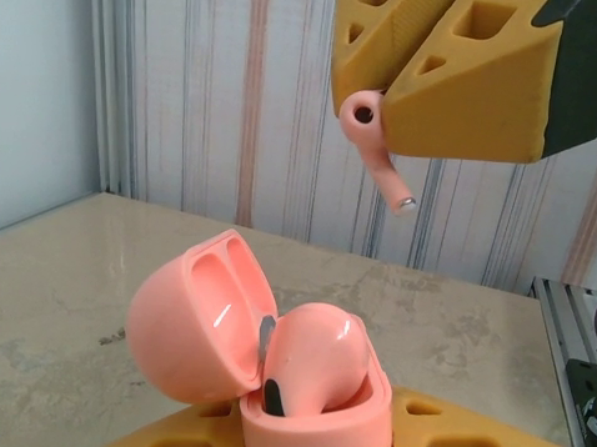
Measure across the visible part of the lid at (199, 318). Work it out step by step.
Physical size: about 2.1 cm
Opposite edges: (171, 261), (238, 395)
Size in the image = sqrt((238 - 171)^2 + (395 - 261)^2) = 150 px
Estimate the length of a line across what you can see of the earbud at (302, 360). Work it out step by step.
Physical size: about 1.5 cm
Opposite edges: (265, 360), (369, 360)
Size in the image = 369 - 265 = 104 px
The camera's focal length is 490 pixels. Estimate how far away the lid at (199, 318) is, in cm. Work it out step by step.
Distance = focal length * physical size / size in the image = 490 * 2.1 / 150 = 6.9 cm
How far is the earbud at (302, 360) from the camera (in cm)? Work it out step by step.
Distance = focal length * physical size / size in the image = 490 * 1.5 / 104 = 7.1 cm
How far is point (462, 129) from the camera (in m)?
0.110
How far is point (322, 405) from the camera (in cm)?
6.7
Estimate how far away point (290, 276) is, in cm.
63.8
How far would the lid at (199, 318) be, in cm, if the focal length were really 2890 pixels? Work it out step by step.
Distance = focal length * physical size / size in the image = 2890 * 2.1 / 150 = 40.5 cm
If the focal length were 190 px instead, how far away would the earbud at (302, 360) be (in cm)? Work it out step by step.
Distance = focal length * physical size / size in the image = 190 * 1.5 / 104 = 2.7 cm
